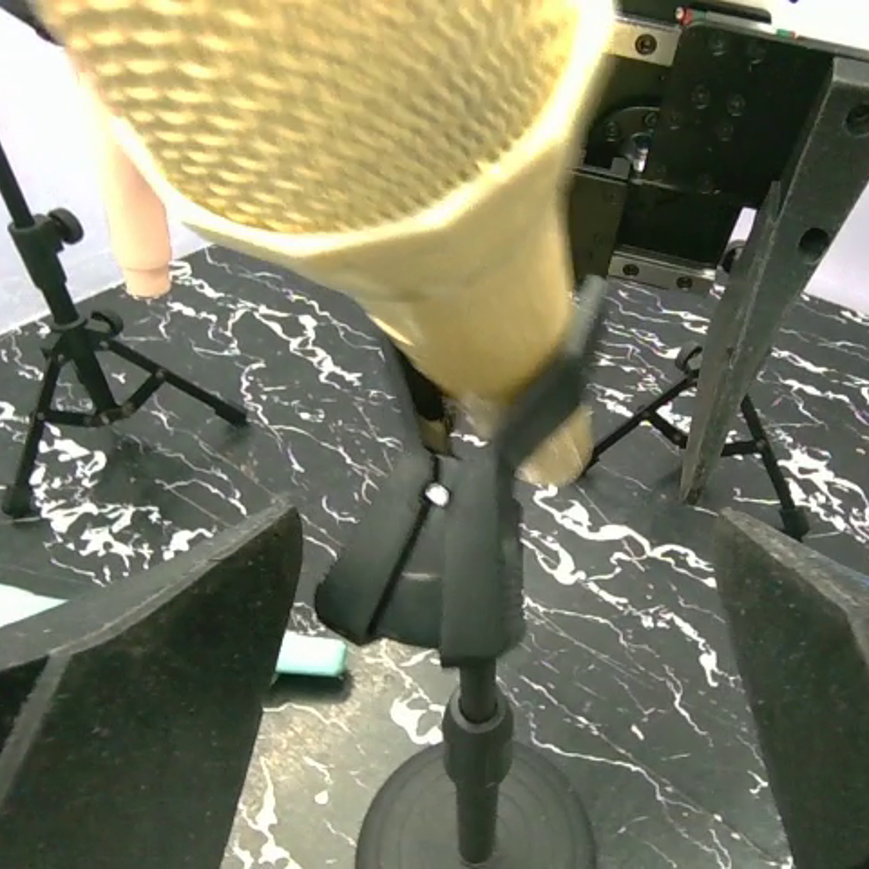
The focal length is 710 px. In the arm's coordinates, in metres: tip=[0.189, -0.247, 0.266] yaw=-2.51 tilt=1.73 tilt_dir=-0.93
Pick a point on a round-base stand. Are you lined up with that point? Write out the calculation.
Round-base stand: pixel (542, 819)
Going straight down, the gripper lands at: (506, 526)
Error right in the picture ≈ 0.029 m
Error up in the picture ≈ 0.032 m (measured parallel to the ground, though from here the point appears below the landing spot)
Picture right, in the arm's axes = (cos(yaw), sin(yaw)) = (cos(-2.51), sin(-2.51)) = (-0.807, -0.590)
Picture up, in the arm's axes = (-sin(yaw), cos(yaw)) = (0.590, -0.807)
Move = error right × picture right + error up × picture up = 0.029 × (-0.807, -0.590) + 0.032 × (0.590, -0.807) = (-0.005, -0.043) m
New position = tip + move = (0.189, -0.247) + (-0.005, -0.043) = (0.184, -0.290) m
Length of the move = √((-0.005)² + (-0.043)²) = 0.043 m
Lined up (within 0.02 m)? 0.043 ≥ 0.02, so no
